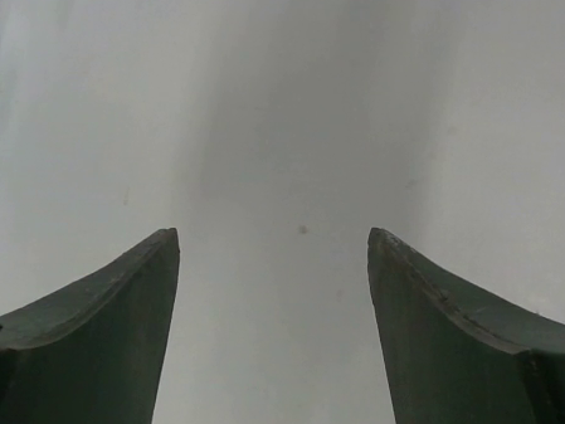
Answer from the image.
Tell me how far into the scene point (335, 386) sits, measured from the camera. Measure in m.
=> Around 0.242 meters
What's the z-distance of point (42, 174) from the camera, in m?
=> Around 0.293 meters
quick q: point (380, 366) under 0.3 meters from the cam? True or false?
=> True
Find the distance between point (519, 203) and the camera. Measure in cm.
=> Around 21.8 centimeters
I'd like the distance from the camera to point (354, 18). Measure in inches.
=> Around 9.4 inches
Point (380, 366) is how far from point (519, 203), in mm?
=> Around 98 millimeters
